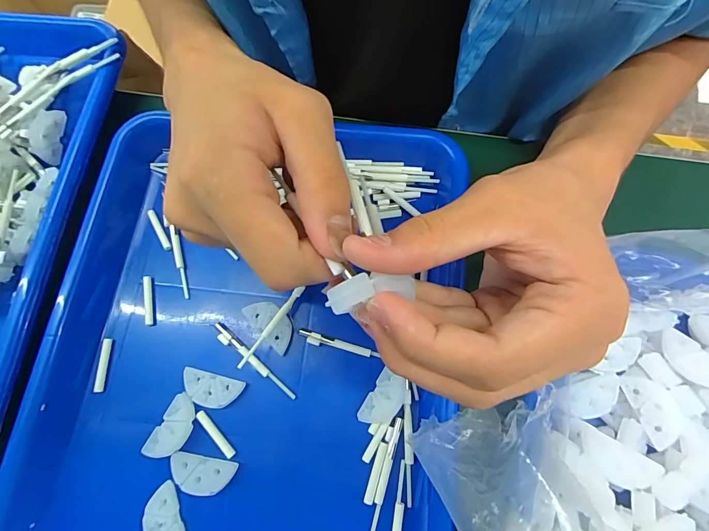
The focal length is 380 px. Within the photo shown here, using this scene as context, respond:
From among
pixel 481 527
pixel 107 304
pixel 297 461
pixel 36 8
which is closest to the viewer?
pixel 481 527

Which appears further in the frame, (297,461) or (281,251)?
(297,461)

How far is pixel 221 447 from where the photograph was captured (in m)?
0.23

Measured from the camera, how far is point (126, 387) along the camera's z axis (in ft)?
0.80

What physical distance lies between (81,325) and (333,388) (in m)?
0.17

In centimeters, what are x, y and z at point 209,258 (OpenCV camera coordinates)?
(-10.2, -0.5, 26.8)

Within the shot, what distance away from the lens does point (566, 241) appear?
0.454 feet

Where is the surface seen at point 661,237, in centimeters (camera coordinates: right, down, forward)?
(17.1, -1.5, 21.3)

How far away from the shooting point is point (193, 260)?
26.8 centimetres

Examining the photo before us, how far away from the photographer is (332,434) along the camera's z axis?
0.23m

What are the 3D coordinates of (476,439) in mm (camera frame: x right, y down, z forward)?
(49, 69, 152)

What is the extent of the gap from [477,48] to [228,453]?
265 mm

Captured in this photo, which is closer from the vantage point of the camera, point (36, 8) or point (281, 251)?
point (281, 251)

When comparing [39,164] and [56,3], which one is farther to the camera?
[56,3]

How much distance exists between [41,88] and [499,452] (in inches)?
14.49

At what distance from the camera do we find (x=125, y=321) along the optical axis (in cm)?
25.9

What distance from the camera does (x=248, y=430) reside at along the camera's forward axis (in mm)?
234

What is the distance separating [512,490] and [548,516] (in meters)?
0.01

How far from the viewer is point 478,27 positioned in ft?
0.60

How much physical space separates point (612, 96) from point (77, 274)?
0.35 metres

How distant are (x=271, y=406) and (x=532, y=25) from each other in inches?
10.01

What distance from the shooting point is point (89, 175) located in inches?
10.74

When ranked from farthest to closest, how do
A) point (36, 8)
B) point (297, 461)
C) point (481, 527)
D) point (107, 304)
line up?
1. point (36, 8)
2. point (107, 304)
3. point (297, 461)
4. point (481, 527)
